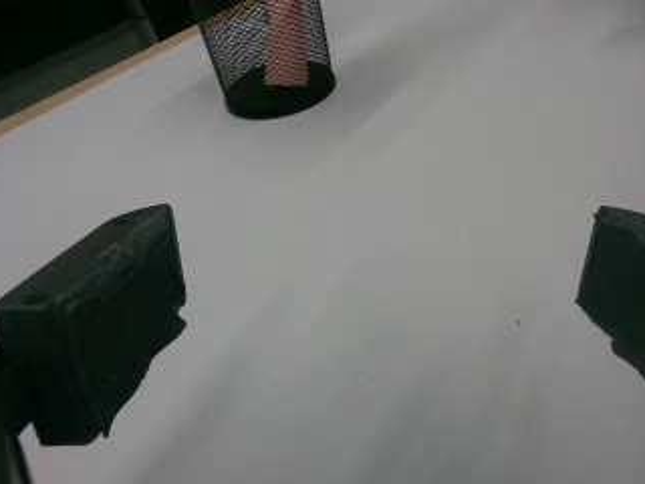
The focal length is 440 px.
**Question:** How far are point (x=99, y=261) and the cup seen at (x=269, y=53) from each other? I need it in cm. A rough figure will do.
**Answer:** Estimated: 24 centimeters.

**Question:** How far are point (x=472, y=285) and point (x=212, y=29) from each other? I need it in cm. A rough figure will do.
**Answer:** Estimated: 23 centimeters.

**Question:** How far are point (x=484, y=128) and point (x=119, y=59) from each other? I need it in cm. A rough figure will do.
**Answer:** Estimated: 177 centimeters.

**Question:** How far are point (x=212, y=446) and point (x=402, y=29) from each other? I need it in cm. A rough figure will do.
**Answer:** Estimated: 37 centimeters.

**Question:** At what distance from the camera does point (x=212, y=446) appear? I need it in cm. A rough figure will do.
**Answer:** The depth is 14 centimeters.

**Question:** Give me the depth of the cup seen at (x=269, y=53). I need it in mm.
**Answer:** Maybe 282 millimeters.

